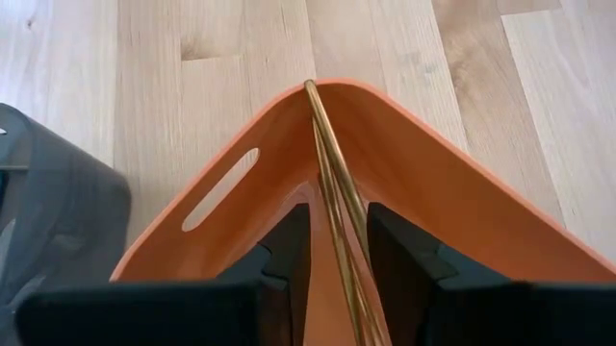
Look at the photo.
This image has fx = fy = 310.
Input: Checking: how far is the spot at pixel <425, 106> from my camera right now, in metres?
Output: Approx. 0.217 m
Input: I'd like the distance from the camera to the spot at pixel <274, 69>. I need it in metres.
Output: Approx. 0.226 m
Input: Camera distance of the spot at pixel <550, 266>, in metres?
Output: Approx. 0.131 m
